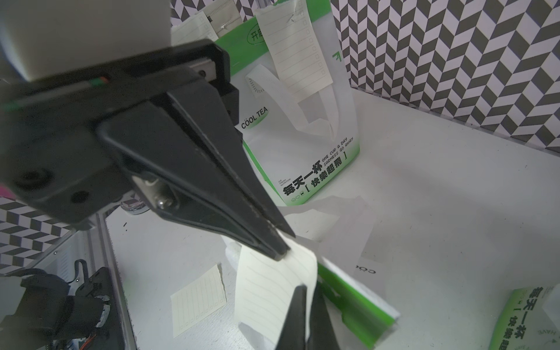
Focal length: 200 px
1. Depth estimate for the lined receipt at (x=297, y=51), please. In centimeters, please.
About 25.0 cm from the camera.
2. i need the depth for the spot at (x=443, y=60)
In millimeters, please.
The camera is 353 mm from the spot at (x=443, y=60).
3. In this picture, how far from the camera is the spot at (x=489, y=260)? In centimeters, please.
It's about 27.7 cm away.
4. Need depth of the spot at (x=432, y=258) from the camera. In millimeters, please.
That's 295 mm.
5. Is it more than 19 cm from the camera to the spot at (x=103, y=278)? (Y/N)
Y
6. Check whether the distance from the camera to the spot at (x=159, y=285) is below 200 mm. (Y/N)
N
